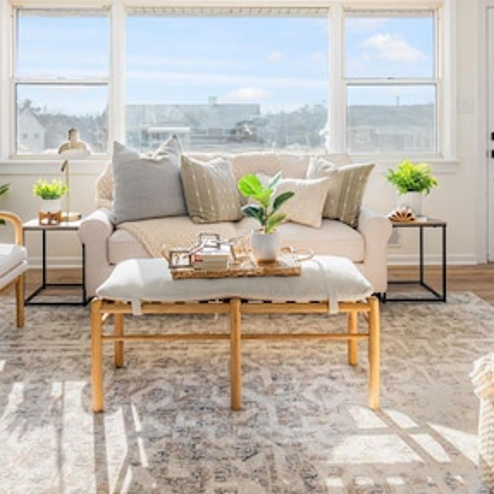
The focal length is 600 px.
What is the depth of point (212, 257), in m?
2.480
